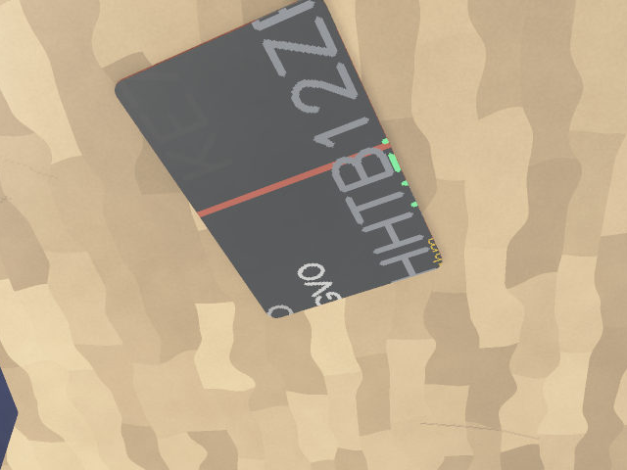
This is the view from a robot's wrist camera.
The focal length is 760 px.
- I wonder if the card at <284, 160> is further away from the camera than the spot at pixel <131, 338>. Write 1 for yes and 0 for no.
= 0
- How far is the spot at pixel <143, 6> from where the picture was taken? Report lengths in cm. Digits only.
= 16.6
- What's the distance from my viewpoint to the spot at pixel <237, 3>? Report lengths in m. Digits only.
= 0.165
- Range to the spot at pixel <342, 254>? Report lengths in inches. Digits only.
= 8.3
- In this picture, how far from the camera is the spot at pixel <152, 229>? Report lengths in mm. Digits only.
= 206
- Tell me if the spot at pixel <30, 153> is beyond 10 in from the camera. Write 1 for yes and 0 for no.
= 0
